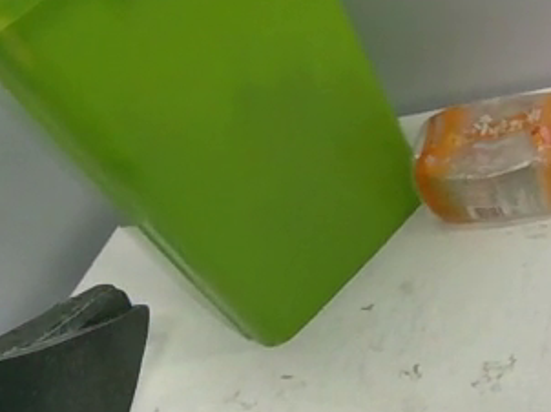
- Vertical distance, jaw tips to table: 35.9 centimetres
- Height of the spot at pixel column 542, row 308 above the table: 0.0 centimetres
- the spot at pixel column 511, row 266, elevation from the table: 0.0 centimetres
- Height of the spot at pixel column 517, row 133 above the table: 6.3 centimetres
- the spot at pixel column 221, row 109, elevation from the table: 21.6 centimetres
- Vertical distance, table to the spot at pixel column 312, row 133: 14.4 centimetres
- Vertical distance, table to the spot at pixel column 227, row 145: 18.9 centimetres
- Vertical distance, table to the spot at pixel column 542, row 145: 6.2 centimetres
